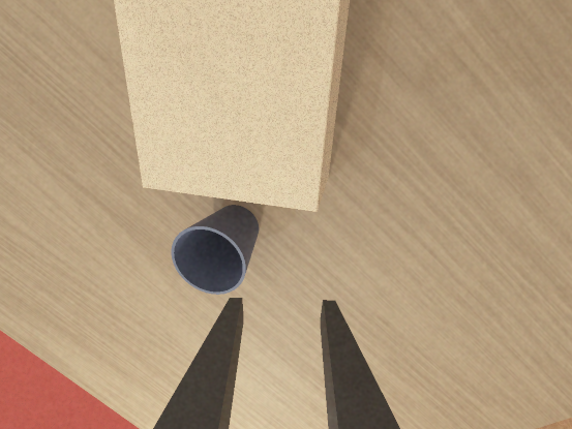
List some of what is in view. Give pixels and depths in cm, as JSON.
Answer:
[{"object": "box", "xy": [234, 68], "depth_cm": 22.8}, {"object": "cup", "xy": [214, 252], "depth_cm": 36.8}]

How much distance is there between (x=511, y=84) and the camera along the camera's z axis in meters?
0.271

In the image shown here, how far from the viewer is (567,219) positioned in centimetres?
30.1

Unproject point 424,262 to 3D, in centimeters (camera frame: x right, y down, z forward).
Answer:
(15.1, 5.3, 35.0)

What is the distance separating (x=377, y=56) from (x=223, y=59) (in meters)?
0.136

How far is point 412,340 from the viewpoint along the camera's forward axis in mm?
395

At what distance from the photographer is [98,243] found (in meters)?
0.442

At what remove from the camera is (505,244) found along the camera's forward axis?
1.060 feet

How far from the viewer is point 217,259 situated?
363 mm

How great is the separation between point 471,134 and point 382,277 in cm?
17.2

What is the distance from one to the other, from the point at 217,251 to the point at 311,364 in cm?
21.8

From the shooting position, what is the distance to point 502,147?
290 mm

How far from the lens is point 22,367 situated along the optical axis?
7.010 feet

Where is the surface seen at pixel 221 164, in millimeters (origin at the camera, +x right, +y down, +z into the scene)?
(-50, -38, 259)
